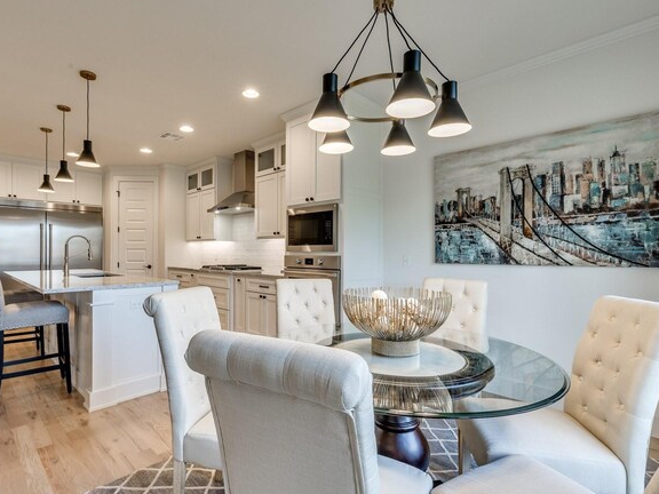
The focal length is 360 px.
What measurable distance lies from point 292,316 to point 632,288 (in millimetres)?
2148

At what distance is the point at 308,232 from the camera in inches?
139

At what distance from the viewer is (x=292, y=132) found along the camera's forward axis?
366 cm

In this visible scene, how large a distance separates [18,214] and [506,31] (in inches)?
250

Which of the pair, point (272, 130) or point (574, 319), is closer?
point (574, 319)

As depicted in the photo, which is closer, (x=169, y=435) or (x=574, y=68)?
(x=169, y=435)

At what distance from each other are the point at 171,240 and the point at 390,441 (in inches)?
203

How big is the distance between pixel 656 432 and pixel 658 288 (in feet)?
2.91

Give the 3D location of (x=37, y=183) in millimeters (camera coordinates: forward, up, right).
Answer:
(5309, 961, -4450)

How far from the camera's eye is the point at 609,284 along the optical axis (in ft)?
7.92

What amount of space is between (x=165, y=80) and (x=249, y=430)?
3.06 meters

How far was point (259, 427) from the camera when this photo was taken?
75 centimetres

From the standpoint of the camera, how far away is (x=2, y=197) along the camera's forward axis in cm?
501

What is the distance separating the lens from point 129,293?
2650mm

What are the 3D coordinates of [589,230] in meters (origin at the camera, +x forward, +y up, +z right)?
(2.48, 0.11, 1.73)

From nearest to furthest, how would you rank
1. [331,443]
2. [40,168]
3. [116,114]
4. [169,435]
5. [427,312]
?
[331,443], [427,312], [169,435], [116,114], [40,168]

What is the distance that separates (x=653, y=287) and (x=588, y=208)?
599 mm

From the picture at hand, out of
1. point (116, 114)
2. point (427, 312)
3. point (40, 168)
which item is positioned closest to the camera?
point (427, 312)

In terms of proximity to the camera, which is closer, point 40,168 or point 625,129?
point 625,129

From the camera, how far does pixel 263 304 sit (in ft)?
12.7

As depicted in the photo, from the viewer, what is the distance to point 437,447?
83.2 inches

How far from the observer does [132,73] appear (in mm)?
2836

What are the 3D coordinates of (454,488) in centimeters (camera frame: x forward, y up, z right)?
(104, -70, 36)
